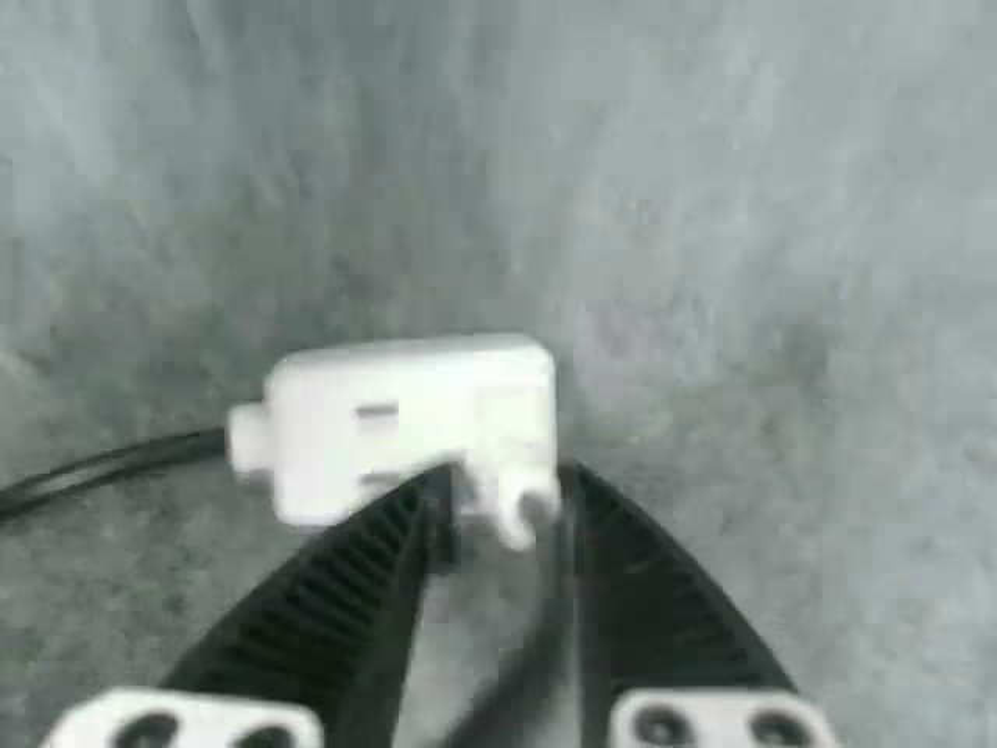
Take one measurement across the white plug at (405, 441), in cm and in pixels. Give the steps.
Actual size ≈ 6.2 cm
Edge pixels: (226, 441), (556, 441)
Size in pixels = 556 − 226 = 330 px
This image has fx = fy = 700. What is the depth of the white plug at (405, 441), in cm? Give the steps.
Distance = focal length × actual size ÷ size in pixels = 700 × 6.2 ÷ 330 = 13.2 cm
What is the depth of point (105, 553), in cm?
13.6
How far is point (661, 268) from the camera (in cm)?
15.0
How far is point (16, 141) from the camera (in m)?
0.126
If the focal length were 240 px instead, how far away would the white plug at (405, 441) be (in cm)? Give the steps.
Distance = focal length × actual size ÷ size in pixels = 240 × 6.2 ÷ 330 = 4.5 cm
